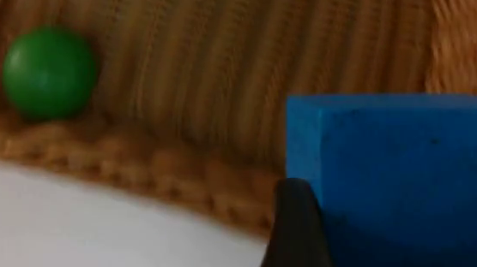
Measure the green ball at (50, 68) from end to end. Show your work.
True span: about 4.3 cm
Opposite edges: (50, 26), (50, 120)
Apparent span = 120 - 26 = 94 px
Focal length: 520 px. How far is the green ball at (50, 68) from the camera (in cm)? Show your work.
Distance from the camera = focal length * true span / apparent span = 520 * 4.3 / 94 = 23.8 cm
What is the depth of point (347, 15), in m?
0.283
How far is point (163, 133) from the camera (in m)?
0.265
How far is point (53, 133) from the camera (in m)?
0.227
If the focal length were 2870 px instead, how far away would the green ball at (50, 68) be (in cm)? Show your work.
Distance from the camera = focal length * true span / apparent span = 2870 * 4.3 / 94 = 131.3 cm
